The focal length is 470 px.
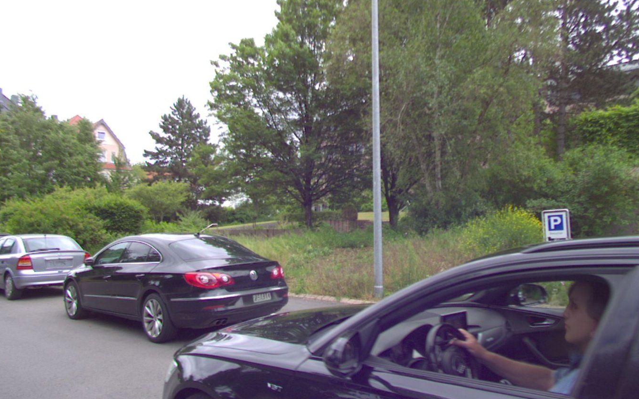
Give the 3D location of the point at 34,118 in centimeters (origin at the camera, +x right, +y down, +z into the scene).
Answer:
(-2170, -598, 3673)

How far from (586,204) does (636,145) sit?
192 inches

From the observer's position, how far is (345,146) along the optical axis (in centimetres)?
1880

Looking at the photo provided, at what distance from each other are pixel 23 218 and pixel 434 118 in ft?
63.9

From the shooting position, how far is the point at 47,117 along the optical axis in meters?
40.8

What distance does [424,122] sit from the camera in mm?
12345

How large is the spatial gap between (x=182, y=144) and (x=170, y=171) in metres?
3.01

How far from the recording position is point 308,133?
1903 cm

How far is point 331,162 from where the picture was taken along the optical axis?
1882 cm

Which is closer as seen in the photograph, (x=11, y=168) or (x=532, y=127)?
(x=532, y=127)

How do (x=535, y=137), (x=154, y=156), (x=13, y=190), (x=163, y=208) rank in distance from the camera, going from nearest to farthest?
1. (x=535, y=137)
2. (x=163, y=208)
3. (x=13, y=190)
4. (x=154, y=156)

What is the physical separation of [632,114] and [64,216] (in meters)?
23.4

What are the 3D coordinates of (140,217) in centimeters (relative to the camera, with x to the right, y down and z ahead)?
(-952, 91, 2533)

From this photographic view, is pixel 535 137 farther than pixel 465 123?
Yes

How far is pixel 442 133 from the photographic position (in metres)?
12.9

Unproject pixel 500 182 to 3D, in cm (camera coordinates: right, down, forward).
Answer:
(539, -49, 1402)

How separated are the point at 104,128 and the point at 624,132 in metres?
63.2

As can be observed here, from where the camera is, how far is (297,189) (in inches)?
862

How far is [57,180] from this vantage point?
1406 inches

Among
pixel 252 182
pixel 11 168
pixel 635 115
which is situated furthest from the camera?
pixel 11 168

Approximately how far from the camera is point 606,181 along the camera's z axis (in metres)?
11.7

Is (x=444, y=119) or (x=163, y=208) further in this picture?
(x=163, y=208)

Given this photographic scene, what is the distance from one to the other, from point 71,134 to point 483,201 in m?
33.8
